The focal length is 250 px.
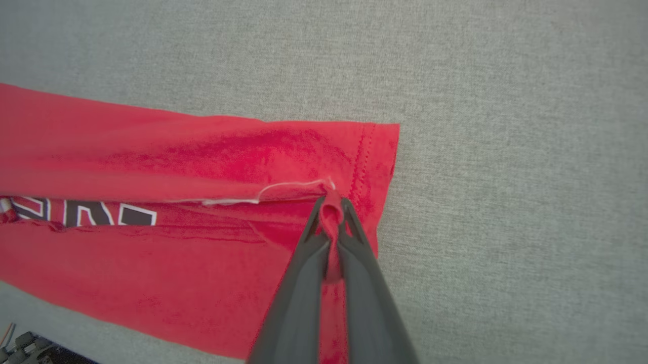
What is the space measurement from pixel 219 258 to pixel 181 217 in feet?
0.12

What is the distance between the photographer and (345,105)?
154mm

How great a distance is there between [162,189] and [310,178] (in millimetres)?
92

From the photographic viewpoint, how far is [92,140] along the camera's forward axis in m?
0.17

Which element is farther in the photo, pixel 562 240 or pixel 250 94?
pixel 250 94

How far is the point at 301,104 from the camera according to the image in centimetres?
15.8

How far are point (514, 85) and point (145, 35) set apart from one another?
266 millimetres

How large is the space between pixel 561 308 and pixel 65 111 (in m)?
0.34

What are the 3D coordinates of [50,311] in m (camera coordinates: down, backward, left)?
(0.095, -0.168, 0.198)

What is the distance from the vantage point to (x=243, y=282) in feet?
0.47

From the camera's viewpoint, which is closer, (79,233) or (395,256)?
(395,256)

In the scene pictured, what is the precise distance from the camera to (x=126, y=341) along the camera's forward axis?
0.15 metres

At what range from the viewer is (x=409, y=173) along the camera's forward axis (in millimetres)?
141

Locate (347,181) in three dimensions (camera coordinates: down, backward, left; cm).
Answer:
(0.0, -13.9, -1.3)

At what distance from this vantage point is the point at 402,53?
15.7cm

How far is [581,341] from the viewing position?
116 millimetres

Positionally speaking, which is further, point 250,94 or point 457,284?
point 250,94

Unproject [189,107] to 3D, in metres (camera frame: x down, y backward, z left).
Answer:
(-0.051, -0.169, 0.092)

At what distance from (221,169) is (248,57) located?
0.08m

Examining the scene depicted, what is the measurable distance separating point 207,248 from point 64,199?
0.12m

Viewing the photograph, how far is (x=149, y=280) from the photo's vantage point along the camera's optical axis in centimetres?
15.0
